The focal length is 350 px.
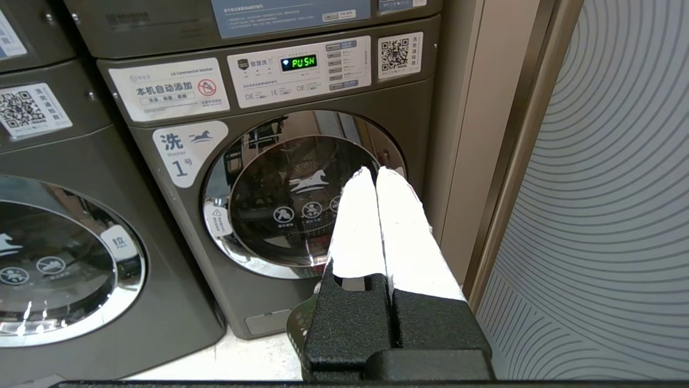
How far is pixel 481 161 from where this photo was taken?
3.215 ft

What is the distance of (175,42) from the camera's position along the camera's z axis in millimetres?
603

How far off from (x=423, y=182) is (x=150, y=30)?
0.791m

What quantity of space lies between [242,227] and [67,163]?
0.390 metres

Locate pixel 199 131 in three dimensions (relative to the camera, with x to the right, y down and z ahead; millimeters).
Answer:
(-300, -134, 717)

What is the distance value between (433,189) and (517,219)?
1.675 ft

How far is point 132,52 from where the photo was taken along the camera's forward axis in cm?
59.8

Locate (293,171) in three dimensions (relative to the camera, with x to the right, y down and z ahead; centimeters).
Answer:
(-12.7, -6.1, 85.2)

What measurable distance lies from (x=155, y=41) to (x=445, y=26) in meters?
0.591

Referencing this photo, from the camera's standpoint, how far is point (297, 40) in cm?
65.3

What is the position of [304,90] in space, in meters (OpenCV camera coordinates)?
(-0.085, -0.219, 0.719)

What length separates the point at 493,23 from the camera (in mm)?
730

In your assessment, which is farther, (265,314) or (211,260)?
(265,314)

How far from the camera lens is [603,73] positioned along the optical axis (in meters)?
0.350

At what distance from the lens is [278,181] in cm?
85.4

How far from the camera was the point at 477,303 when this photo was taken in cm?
68.7

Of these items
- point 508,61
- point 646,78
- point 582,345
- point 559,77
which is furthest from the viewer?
point 508,61

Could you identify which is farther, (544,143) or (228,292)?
(228,292)

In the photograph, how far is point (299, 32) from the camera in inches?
25.33

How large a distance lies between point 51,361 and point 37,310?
0.228m

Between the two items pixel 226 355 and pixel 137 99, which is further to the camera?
pixel 226 355

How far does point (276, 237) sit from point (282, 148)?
0.282m

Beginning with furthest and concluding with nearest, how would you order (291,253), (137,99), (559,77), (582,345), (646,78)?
(291,253) > (137,99) > (582,345) > (559,77) > (646,78)
